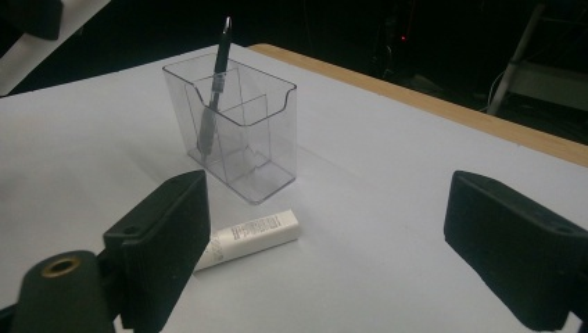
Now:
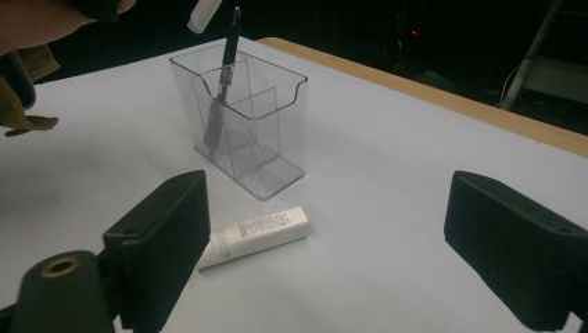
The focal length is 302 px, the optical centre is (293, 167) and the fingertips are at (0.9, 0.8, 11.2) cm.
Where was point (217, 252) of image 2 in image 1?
[210, 255]
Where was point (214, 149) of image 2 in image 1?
[206, 154]
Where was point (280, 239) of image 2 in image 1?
[272, 241]
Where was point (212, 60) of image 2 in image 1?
[204, 68]
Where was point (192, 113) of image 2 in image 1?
[184, 119]
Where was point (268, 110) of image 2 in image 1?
[259, 117]
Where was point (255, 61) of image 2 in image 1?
[246, 70]
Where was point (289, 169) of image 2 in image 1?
[280, 174]
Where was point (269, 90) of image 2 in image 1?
[260, 98]
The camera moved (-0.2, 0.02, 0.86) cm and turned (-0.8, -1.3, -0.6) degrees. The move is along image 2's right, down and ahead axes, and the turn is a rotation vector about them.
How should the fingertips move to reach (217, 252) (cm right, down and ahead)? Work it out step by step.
In image 1: (210, 255)
Lens distortion: small
Corrected for the turn = (210, 255) rotated by (0.8, 1.3, 0.6) degrees = (217, 249)
Disparity in y = 249 - 252 = -3 px, too small to triangulate
Depth ~ 21.2 cm
Right of the camera = (x - centre x) * depth / focal length = (217 - 293) * 21.2 / 302 = -5.3 cm
Down from the camera = (y - centre y) * depth / focal length = (252 - 167) * 21.2 / 302 = 6.0 cm
From the fingertips = (right, down, depth) - fingertips = (-5.3, 6.0, 21.2) - (0.9, 0.8, 11.2) = (-6.2, 5.2, 10.0) cm
Would closing now pinch that exact spot? no
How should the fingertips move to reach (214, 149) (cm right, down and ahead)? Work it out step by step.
In image 1: (206, 154)
Lens distortion: small
Corrected for the turn = (206, 154) rotated by (0.8, 1.3, 0.6) degrees = (213, 149)
Disparity in x = 213 - 214 = -1 px, too small to triangulate
Depth ~ 29.6 cm
Right of the camera = (x - centre x) * depth / focal length = (214 - 293) * 29.6 / 302 = -7.7 cm
Down from the camera = (y - centre y) * depth / focal length = (149 - 167) * 29.6 / 302 = -1.8 cm
From the fingertips = (right, down, depth) - fingertips = (-7.7, -1.8, 29.6) - (0.9, 0.8, 11.2) = (-8.6, -2.6, 18.4) cm
Would closing now pinch that exact spot? no
